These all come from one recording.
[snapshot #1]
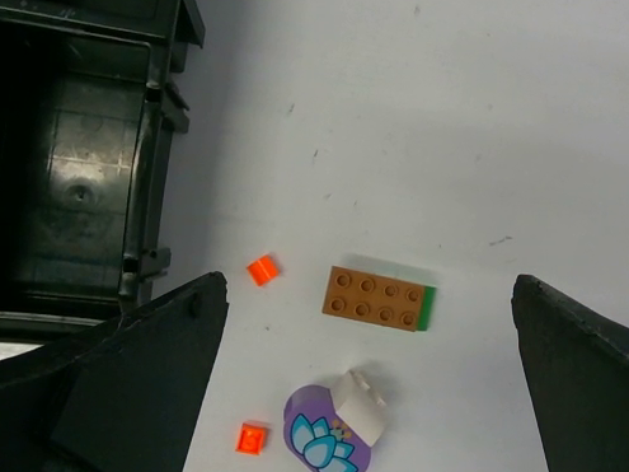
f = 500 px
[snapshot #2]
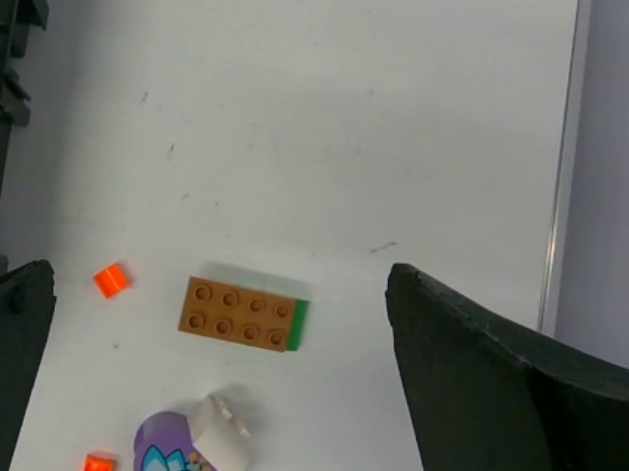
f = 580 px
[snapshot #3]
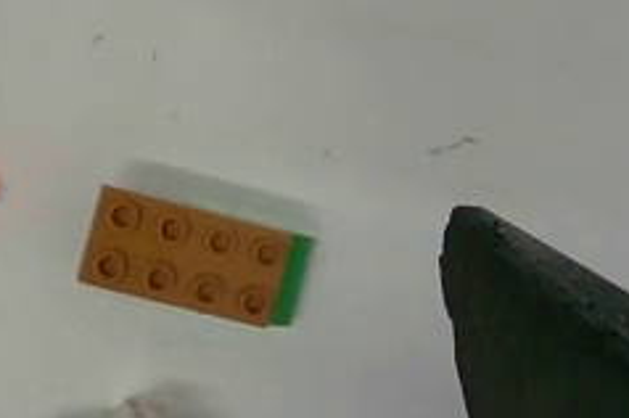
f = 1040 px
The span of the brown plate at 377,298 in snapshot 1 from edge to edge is 3.1 cm.
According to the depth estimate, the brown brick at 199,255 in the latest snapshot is 33.1 cm from the camera.
